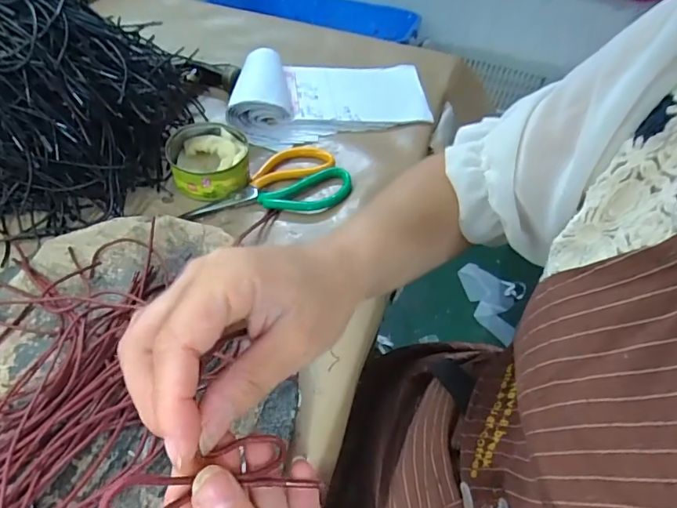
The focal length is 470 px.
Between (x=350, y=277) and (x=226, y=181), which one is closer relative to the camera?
(x=350, y=277)

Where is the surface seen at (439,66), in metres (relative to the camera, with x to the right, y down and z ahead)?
(0.147, -0.272, 0.675)

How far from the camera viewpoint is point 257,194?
0.485 m

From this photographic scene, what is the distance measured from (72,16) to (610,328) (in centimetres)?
47.3

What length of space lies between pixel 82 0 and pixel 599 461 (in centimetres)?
54.8

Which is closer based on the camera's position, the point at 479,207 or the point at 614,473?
the point at 614,473

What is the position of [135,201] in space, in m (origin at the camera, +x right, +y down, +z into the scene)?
(-0.204, -0.053, 0.469)

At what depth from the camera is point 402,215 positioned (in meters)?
0.307

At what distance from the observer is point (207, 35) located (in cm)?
68.6

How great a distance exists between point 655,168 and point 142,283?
0.367 m

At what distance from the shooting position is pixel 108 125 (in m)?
0.423

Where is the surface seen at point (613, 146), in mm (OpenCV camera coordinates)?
(144, -56, 244)

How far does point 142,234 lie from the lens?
16.80 inches

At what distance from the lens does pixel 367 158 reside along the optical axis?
54.6 centimetres

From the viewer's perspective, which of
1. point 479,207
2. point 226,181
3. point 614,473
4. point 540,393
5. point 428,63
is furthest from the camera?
point 428,63

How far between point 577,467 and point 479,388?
0.132 metres

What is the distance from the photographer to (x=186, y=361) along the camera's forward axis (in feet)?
0.546

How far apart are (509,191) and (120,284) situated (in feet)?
1.048

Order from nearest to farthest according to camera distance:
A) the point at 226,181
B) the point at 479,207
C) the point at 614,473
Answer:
the point at 614,473
the point at 479,207
the point at 226,181

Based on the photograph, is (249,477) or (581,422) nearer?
(249,477)

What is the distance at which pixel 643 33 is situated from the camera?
242mm

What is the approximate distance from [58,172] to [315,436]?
32.6 cm

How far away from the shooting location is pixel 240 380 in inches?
7.17
